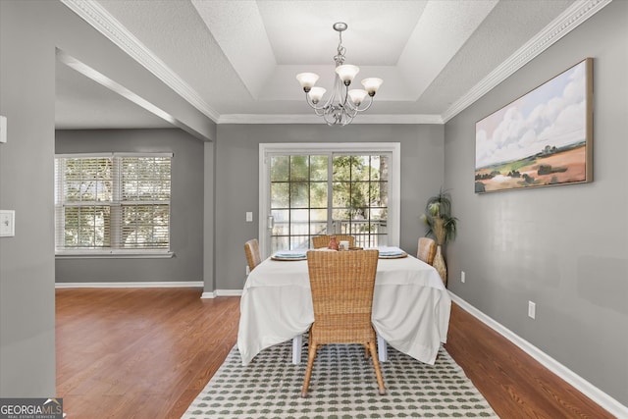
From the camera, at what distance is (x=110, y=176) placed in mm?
5664

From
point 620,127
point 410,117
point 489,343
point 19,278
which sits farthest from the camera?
point 410,117

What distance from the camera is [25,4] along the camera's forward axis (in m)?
1.80

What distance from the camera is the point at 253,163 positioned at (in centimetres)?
504

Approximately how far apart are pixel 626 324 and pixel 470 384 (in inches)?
37.5

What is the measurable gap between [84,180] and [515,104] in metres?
5.83

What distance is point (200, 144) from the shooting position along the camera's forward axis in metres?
5.59

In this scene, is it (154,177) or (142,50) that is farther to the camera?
(154,177)

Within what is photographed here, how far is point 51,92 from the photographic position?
1979mm

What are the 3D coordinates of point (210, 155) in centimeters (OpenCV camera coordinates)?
(-138, -72, 492)

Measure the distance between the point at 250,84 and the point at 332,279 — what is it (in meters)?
2.45

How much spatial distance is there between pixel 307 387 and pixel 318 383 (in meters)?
0.18

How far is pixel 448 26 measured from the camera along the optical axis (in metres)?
2.84

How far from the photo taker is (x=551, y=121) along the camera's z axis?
2.64m

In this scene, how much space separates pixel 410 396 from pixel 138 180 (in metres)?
4.95

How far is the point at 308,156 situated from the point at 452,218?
2053 millimetres

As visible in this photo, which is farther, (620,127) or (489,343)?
(489,343)

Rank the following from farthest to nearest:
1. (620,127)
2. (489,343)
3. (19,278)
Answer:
(489,343) > (620,127) > (19,278)

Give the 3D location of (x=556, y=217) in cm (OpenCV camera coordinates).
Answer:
(174, 6, 266)

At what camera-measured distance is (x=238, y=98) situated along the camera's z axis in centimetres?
422

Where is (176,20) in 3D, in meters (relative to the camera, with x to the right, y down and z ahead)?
(-0.94, -1.29, 2.52)

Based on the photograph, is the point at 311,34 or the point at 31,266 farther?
the point at 311,34

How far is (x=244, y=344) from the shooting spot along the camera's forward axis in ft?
8.59
